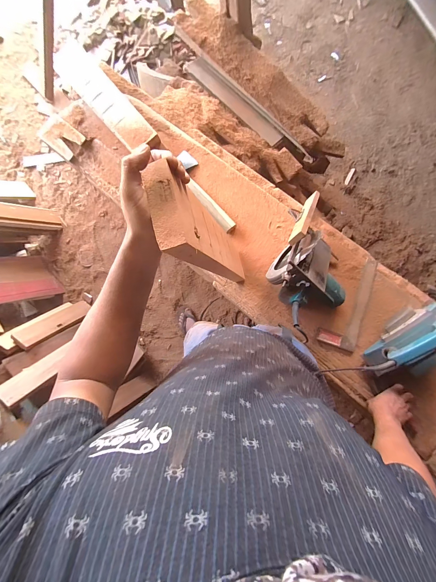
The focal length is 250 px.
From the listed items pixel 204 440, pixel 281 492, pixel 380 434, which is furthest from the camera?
pixel 380 434

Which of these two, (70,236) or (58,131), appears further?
(70,236)

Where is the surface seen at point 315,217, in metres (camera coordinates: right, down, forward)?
(0.340, -0.254, 0.855)

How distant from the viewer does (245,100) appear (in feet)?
3.370

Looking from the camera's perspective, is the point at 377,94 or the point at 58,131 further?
the point at 377,94

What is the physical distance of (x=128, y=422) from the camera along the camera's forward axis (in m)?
0.231

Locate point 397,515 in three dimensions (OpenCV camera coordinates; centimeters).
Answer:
(14.2, 17.8, 19.5)

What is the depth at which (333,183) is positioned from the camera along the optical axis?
5.532 ft

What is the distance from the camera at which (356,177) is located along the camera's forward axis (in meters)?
1.647

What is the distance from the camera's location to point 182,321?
59.56 inches

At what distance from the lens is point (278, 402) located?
0.287 m

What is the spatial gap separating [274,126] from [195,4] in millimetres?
582

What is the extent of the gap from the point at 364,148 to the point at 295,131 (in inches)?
35.94

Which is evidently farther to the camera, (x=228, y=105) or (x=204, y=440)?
(x=228, y=105)

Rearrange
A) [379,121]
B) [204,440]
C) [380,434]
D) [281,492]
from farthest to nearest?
1. [379,121]
2. [380,434]
3. [204,440]
4. [281,492]

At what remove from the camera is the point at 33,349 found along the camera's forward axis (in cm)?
128.9

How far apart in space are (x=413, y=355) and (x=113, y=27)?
249.5 centimetres

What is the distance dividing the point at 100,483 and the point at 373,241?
5.960ft

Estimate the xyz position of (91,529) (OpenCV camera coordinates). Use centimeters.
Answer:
(-8.1, 15.2, 15.7)

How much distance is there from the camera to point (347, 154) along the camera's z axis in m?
1.651

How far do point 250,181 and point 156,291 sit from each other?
3.118ft

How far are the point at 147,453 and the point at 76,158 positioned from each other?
117.7cm

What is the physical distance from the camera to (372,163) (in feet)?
5.333
